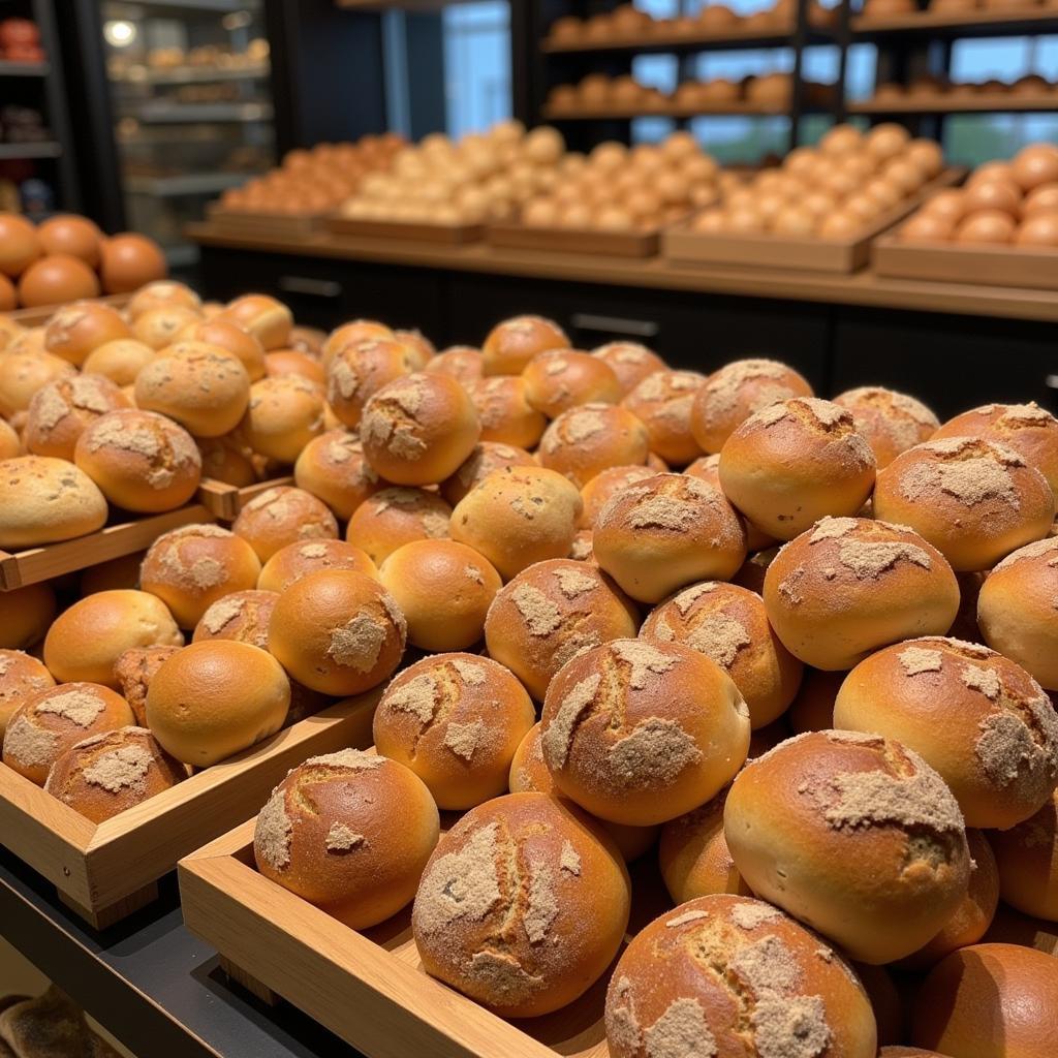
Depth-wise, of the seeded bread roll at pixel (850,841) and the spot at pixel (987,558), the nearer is the seeded bread roll at pixel (850,841).
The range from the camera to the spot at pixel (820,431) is 788 mm.
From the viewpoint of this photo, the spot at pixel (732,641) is 743 mm away.
